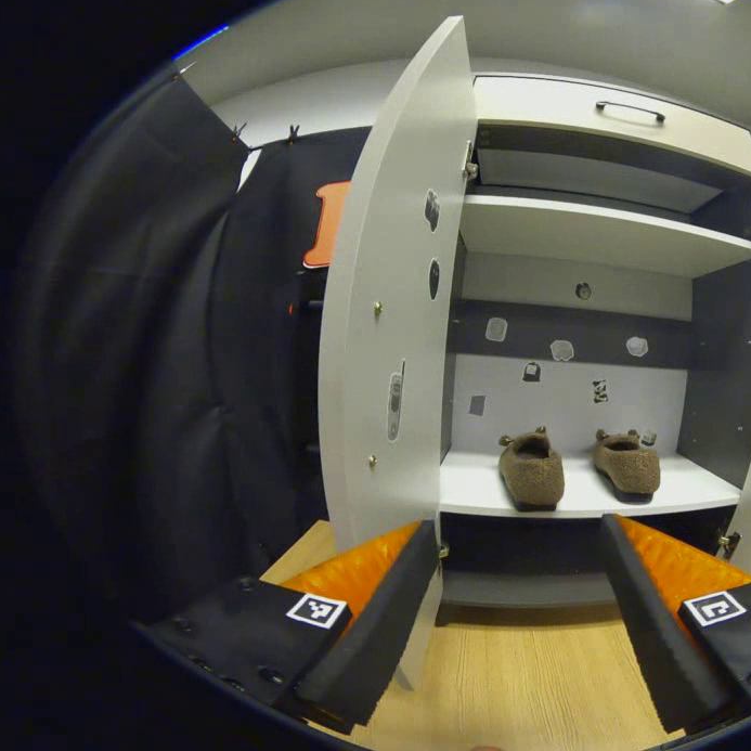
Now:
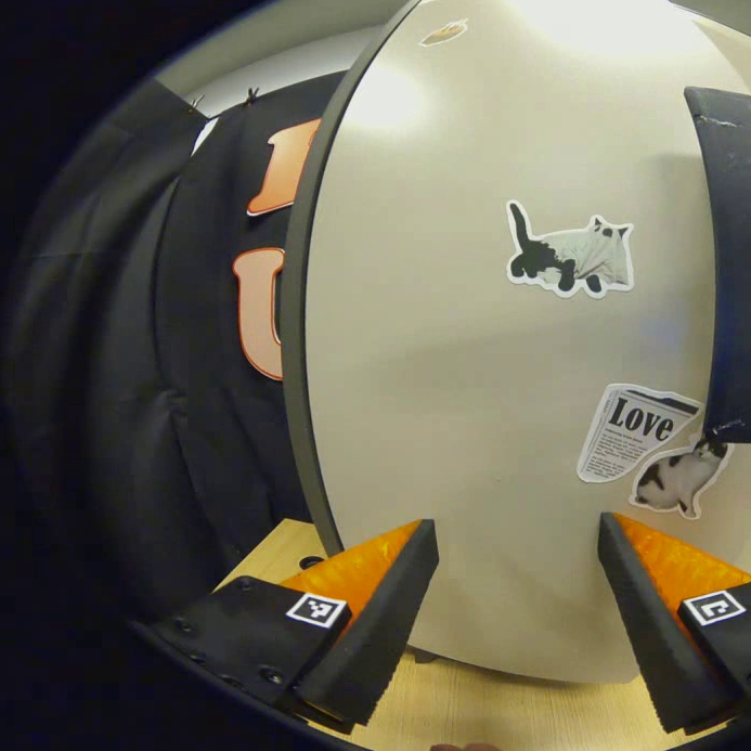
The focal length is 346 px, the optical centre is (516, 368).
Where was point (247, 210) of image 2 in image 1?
[303, 261]
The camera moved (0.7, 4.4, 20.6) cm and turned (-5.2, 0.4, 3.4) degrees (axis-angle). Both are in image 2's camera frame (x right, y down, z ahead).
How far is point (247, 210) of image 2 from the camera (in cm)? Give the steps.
Match in image 1: (303, 261)
Lens distortion: too large to triangulate
Depth ≈ 57.8 cm
